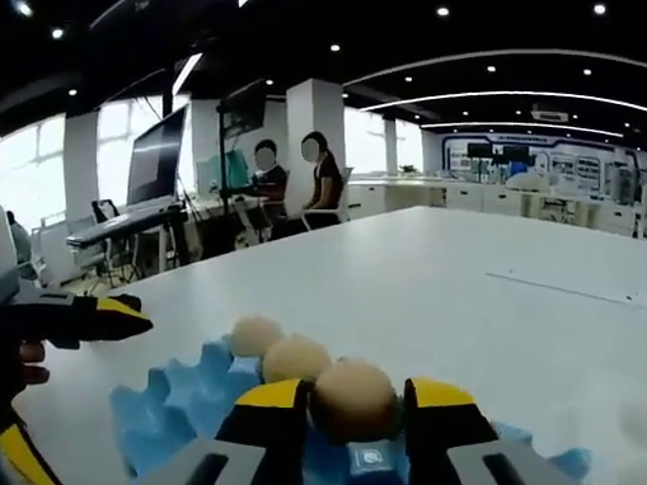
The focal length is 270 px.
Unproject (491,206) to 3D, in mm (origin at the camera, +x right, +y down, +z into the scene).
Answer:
(1587, -369, 2192)

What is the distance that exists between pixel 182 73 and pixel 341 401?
4.14 m

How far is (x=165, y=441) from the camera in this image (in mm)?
98

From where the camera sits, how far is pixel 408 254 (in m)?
0.46

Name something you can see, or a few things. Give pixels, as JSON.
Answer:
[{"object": "tray", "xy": [160, 404]}]

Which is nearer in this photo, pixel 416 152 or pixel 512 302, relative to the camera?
pixel 512 302

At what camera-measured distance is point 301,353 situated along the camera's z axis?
0.13 meters

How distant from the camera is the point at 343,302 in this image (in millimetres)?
305

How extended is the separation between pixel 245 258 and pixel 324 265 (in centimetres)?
17.3

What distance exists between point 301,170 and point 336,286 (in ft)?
14.48

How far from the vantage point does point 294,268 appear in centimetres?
43.5

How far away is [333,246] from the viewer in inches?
21.46

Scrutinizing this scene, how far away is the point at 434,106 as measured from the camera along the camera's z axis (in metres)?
5.43

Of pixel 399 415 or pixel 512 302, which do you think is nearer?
pixel 399 415

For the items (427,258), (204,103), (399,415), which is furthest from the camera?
(204,103)

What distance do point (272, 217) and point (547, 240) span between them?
7.520 ft

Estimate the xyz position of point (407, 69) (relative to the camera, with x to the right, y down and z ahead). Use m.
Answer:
(1.402, -3.169, 3.944)

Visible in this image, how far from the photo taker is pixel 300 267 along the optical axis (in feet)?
1.44
